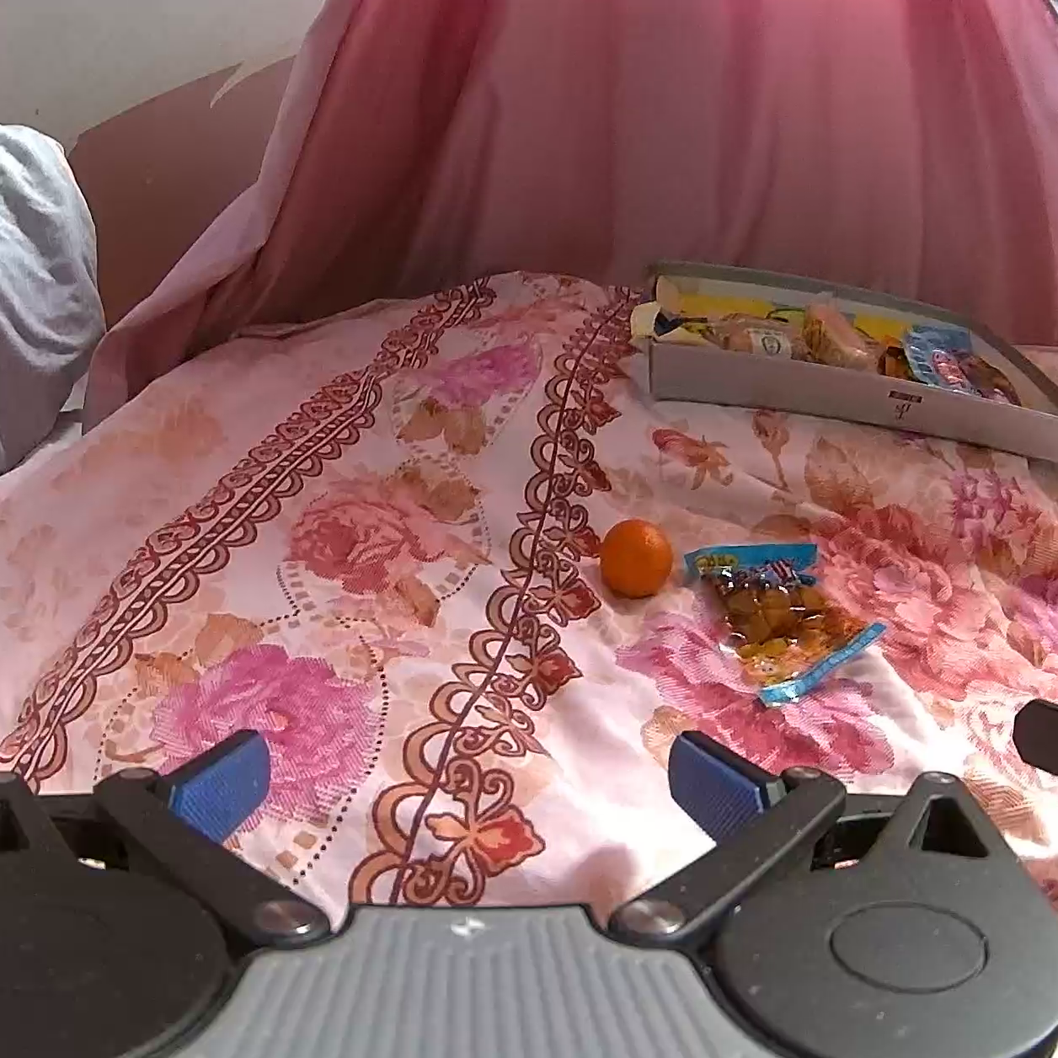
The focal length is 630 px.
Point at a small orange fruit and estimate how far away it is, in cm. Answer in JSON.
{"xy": [635, 549], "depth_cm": 28.3}
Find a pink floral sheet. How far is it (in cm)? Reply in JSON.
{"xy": [336, 534], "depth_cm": 31.5}
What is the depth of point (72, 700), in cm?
21.5
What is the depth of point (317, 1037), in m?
0.043
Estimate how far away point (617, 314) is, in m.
0.488
